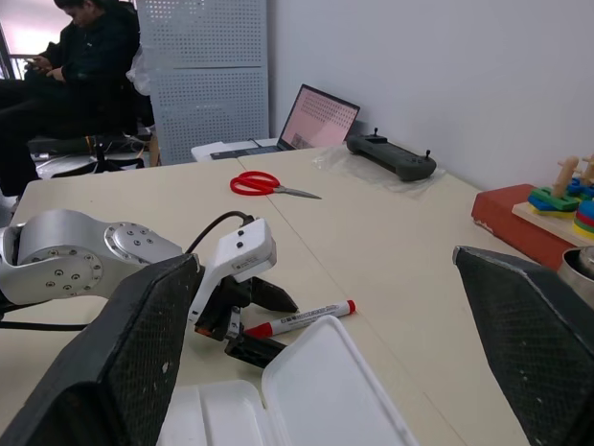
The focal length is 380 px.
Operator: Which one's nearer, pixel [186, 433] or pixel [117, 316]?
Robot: Pixel [117, 316]
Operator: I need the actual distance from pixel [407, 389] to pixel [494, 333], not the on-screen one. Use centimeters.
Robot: 28.1 centimeters
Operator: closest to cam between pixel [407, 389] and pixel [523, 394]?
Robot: Pixel [523, 394]
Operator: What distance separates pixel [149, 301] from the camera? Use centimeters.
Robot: 7.1 centimeters
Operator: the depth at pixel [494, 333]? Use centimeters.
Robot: 8.3 centimeters
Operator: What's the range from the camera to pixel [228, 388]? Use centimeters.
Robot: 31.4 centimeters
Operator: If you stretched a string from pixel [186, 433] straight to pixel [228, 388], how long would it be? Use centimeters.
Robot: 4.6 centimeters
